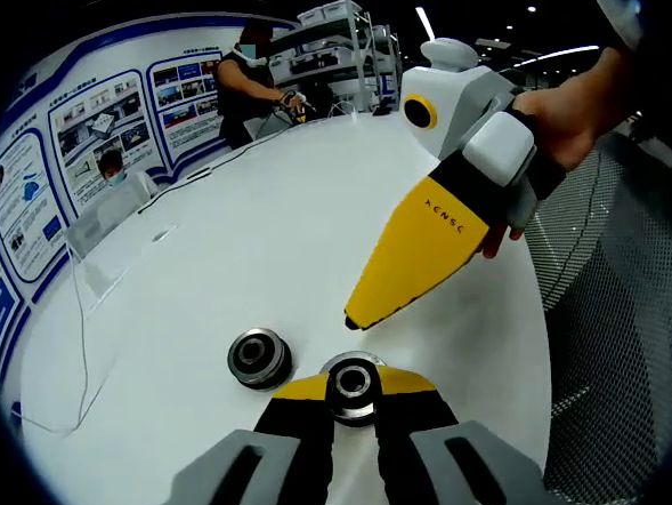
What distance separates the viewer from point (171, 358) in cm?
16.7

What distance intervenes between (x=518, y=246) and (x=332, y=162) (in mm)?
412

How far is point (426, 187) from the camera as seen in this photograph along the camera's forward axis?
0.072 m

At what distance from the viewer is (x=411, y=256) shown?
67 millimetres

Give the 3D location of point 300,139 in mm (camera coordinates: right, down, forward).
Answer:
(-144, -446, 879)

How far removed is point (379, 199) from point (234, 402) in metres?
0.288

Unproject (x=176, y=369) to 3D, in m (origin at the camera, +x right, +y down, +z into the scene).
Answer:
(-0.140, 0.099, 0.157)

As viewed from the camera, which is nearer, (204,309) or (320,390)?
(320,390)

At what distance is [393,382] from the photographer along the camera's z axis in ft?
0.291

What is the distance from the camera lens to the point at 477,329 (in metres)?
0.141

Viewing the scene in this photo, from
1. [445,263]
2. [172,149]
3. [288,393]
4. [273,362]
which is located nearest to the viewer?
[445,263]

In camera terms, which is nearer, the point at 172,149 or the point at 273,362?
the point at 273,362

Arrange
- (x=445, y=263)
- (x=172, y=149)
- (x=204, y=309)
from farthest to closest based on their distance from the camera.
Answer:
(x=172, y=149) > (x=204, y=309) > (x=445, y=263)

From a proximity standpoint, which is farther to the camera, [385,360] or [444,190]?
[385,360]

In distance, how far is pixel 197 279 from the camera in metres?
0.255

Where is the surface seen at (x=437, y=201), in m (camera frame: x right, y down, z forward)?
(0.032, -0.016, 0.070)

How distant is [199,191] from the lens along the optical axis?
0.602 metres

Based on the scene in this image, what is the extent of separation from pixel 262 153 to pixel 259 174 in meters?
0.311

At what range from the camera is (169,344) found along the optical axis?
0.593ft

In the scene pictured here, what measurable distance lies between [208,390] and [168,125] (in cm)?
244.5

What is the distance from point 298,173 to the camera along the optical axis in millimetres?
493

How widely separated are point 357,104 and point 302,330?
8.599ft

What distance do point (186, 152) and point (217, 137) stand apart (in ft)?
1.373
